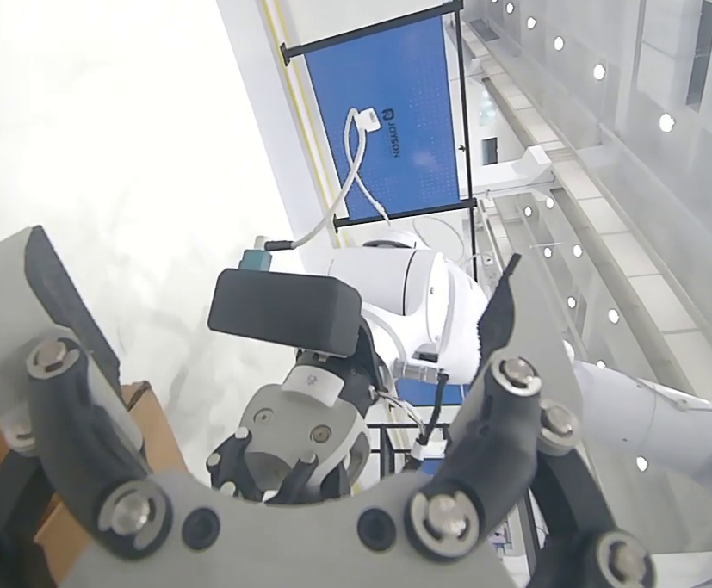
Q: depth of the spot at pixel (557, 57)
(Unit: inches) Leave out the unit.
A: 233.6
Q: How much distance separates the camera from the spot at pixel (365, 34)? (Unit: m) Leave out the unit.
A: 2.450
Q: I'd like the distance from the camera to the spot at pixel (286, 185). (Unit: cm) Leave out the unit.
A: 241.3
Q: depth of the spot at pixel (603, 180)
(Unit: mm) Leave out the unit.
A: 5946
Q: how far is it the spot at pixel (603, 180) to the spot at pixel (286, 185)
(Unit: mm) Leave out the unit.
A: 5298
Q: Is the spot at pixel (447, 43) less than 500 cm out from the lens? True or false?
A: true
